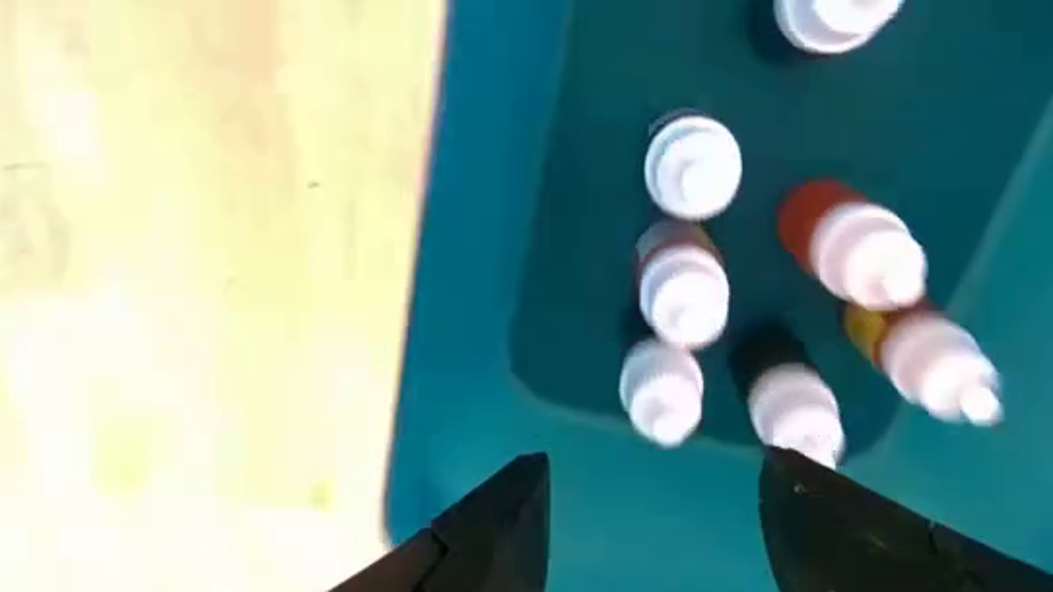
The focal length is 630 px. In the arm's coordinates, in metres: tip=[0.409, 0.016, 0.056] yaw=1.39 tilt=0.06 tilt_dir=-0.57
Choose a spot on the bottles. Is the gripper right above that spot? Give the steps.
Bottles: at (688, 292)
Where the gripper would land: (640, 370)
Error right in the picture ~ 0.009 m
Error up in the picture ~ 0.022 m
Picture right, in the arm's axes = (cos(yaw), sin(yaw)) = (cos(1.39), sin(1.39)) = (0.180, 0.984)
Picture up, in the arm's axes = (-sin(yaw), cos(yaw)) = (-0.984, 0.180)
Move = error right * picture right + error up * picture up = 0.009 * (0.180, 0.984) + 0.022 * (-0.984, 0.180) = (-0.020, 0.013) m
Goal = tip + move = (0.409, 0.016) + (-0.020, 0.013) = (0.389, 0.029) m
Distance to move = sqrt((-0.020)**2 + 0.013**2) = 0.024 m
Lined up (within 0.02 m)? 0.024 >= 0.02, so no
